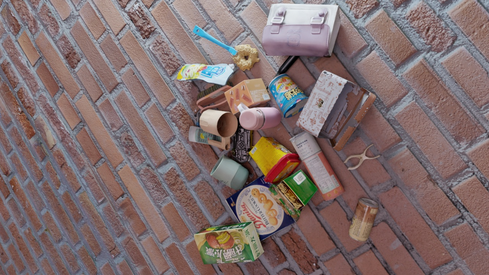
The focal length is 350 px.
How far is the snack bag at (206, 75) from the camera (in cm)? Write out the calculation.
Edge pixels: (177, 74), (232, 74)
Physical size ≈ 18.2 cm
Size in the image = 232 - 177 = 55 px
Depth = focal length × physical size / size in the image = 350 × 18.2 / 55 = 115.8 cm
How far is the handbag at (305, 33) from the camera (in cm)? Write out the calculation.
Edge pixels: (263, 29), (339, 29)
Physical size ≈ 21.7 cm
Size in the image = 339 - 263 = 76 px
Depth = focal length × physical size / size in the image = 350 × 21.7 / 76 = 99.9 cm
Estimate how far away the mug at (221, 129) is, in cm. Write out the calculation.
Edge pixels: (219, 110), (219, 148)
Physical size ≈ 12.4 cm
Size in the image = 148 - 110 = 38 px
Depth = focal length × physical size / size in the image = 350 × 12.4 / 38 = 114.2 cm
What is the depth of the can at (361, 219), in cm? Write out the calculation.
Edge pixels: (370, 199), (356, 240)
Physical size ≈ 12.7 cm
Size in the image = √((370 - 356)² + (240 - 199)²) = 43 px
Depth = focal length × physical size / size in the image = 350 × 12.7 / 43 = 103.4 cm
